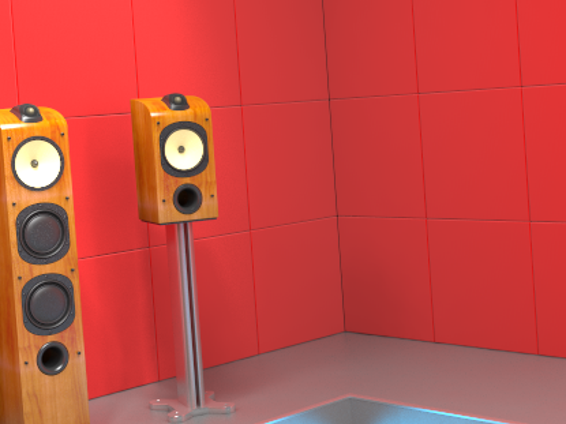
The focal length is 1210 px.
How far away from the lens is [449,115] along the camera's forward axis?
467cm

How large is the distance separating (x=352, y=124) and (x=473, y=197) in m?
0.69

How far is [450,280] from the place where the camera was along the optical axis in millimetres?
4771

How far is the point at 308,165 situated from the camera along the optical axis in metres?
5.07

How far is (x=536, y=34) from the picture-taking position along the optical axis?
14.2 feet

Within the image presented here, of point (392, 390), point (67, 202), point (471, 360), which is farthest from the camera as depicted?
point (471, 360)

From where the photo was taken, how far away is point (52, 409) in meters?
3.63

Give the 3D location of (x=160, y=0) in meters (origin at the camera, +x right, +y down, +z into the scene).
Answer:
(-0.46, -0.79, 4.52)

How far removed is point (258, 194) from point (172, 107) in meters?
1.04

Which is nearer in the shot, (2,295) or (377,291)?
(2,295)

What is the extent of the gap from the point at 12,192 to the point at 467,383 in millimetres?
1673

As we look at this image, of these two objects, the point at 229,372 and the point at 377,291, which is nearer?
the point at 229,372

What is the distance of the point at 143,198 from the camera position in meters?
4.03

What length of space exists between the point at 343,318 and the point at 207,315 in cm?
75

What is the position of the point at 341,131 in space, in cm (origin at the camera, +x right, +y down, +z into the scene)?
(25, -34, 511)

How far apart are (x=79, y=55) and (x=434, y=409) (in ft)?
5.70

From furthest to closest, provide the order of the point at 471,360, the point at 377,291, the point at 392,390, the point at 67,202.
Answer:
the point at 377,291 > the point at 471,360 > the point at 392,390 > the point at 67,202

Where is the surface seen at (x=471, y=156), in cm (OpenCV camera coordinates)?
(72, -22, 462)

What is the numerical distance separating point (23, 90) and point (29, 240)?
77 centimetres

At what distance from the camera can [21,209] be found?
355 centimetres

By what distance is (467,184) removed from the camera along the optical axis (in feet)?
15.3

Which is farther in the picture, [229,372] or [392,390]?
[229,372]

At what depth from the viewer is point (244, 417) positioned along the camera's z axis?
3943mm
